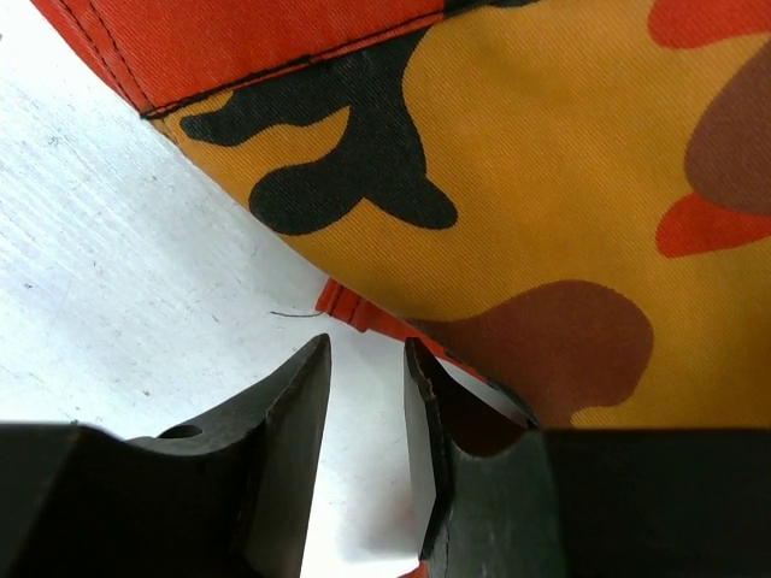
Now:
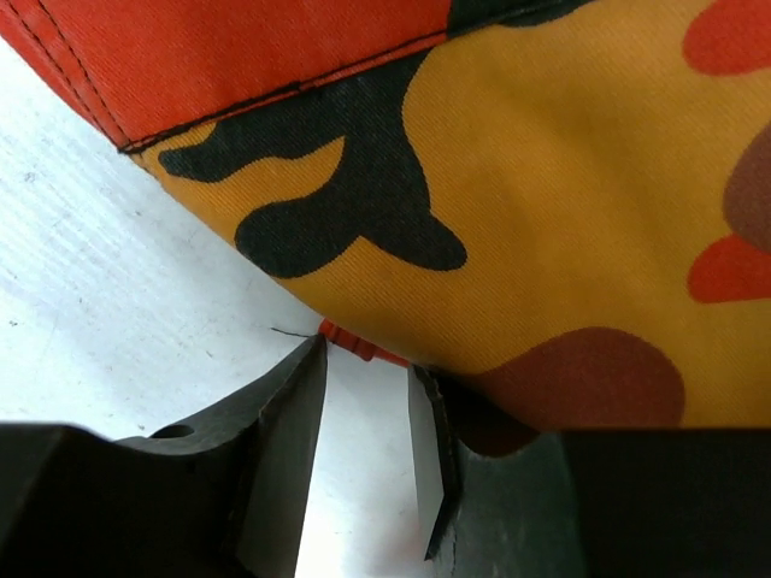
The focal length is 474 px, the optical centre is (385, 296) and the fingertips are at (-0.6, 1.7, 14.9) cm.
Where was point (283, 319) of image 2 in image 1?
[287, 286]
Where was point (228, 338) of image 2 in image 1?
[233, 303]
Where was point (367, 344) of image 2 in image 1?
[365, 304]
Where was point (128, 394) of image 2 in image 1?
[135, 359]
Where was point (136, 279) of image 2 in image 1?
[149, 243]
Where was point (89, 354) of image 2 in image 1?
[100, 318]
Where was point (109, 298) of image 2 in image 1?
[122, 261]
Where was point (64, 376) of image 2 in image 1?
[74, 340]
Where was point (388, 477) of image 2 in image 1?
[381, 445]
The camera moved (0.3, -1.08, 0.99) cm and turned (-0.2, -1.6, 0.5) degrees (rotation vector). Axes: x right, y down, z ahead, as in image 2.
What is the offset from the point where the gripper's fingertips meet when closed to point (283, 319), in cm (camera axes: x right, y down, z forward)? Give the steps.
Match in image 1: (287, 286)
Lens distortion: small
Without the rotation = (287, 286) rotated by (0.2, 1.6, -0.5) degrees = (301, 285)
Disparity in y = 285 - 319 = -34 px
Pixels from centre = 285 - 296 = -11 px
Depth = (focal length × move down - pixels from centre × move ahead) / disparity = (474 × (-1.08) - (-11) × 0.99) / (-34) = (-511.92 - (-10.89)) / (-34) = -501.03 / (-34) = 14.7 cm
Right of the camera = (x - centre x) × depth / focal length = (283 - 385) × 14.7 / 474 = -3.2 cm
Down from the camera = (y - centre y) × depth / focal length = (319 - 296) × 14.7 / 474 = 0.7 cm
From the fingertips = (right, down, depth) - fingertips = (-3.2, 0.7, 14.7) - (-0.6, 1.7, 14.9) = (-2.6, -1.0, -0.2) cm
Between the fingers? maybe
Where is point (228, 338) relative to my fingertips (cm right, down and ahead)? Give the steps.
Match in image 1: (233, 303)
Lens distortion: small
Without the rotation = (233, 303) rotated by (0.2, 1.6, -0.5) degrees = (248, 303)
Disparity in y = 303 - 338 = -35 px
Pixels from centre = 303 - 296 = 7 px
Depth = (focal length × move down - pixels from centre × move ahead) / disparity = (474 × (-1.08) - 7 × 0.99) / (-35) = (-511.92 - 6.93) / (-35) = -518.85 / (-35) = 14.8 cm
Right of the camera = (x - centre x) × depth / focal length = (228 - 385) × 14.8 / 474 = -4.9 cm
Down from the camera = (y - centre y) × depth / focal length = (338 - 296) × 14.8 / 474 = 1.3 cm
From the fingertips = (right, down, depth) - fingertips = (-4.9, 1.3, 14.8) - (-0.6, 1.7, 14.9) = (-4.3, -0.4, -0.1) cm
Between the fingers? maybe
